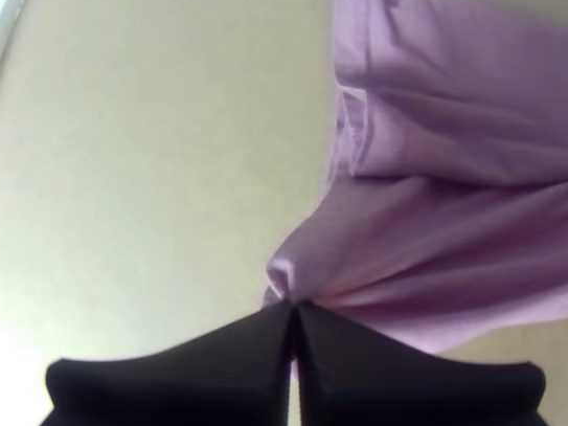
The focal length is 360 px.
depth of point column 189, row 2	222 millimeters
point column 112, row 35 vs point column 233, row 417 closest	point column 233, row 417
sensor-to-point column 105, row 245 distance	205 millimeters
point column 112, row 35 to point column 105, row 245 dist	154 millimeters
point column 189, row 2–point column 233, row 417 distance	261 millimeters
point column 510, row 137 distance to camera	187 millimeters
